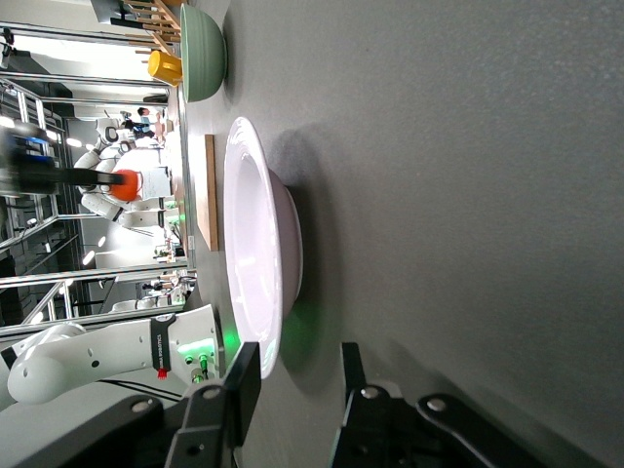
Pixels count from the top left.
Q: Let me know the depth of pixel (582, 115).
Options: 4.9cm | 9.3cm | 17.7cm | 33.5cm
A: 9.3cm
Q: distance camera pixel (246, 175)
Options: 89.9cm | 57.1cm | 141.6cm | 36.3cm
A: 36.3cm
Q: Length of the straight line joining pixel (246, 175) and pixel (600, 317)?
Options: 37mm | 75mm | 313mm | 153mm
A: 313mm
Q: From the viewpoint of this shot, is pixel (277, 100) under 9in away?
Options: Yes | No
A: No
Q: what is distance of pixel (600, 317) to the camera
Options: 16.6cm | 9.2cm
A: 9.2cm
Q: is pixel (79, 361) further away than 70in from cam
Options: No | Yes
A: No
